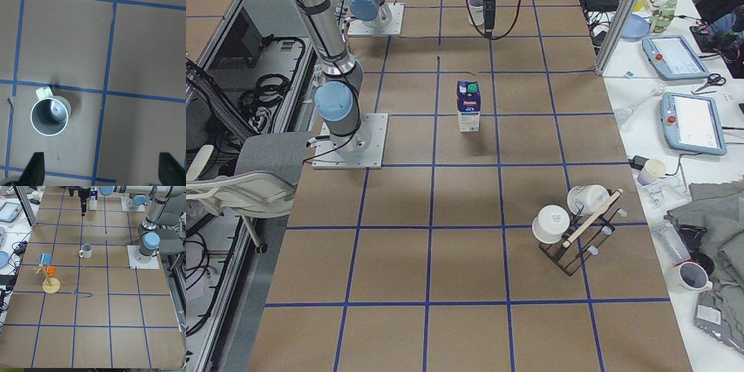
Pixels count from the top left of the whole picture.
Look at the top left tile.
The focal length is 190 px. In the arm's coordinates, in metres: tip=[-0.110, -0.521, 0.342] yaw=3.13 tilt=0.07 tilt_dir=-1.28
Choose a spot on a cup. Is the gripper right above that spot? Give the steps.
Cup: at (50, 117)
Where the gripper would land: (92, 105)
Offset right in the image ≈ -0.114 m
Offset up in the image ≈ -0.031 m
Image right, in the arm's axes = (cos(yaw), sin(yaw)) = (cos(3.13), sin(3.13)) = (-1.000, 0.012)
Image up, in the arm's axes = (-sin(yaw), cos(yaw)) = (-0.012, -1.000)
Move = offset right × image right + offset up × image up = -0.114 × (-1.000, 0.012) + (-0.031) × (-0.012, -1.000) = (0.114, 0.030) m
Goal = tip + move = (-0.110, -0.521) + (0.114, 0.030) = (0.004, -0.491) m
Distance to move = √(0.114² + 0.030²) = 0.118 m
Lined up (within 0.02 m)? 0.118 ≥ 0.02, so no
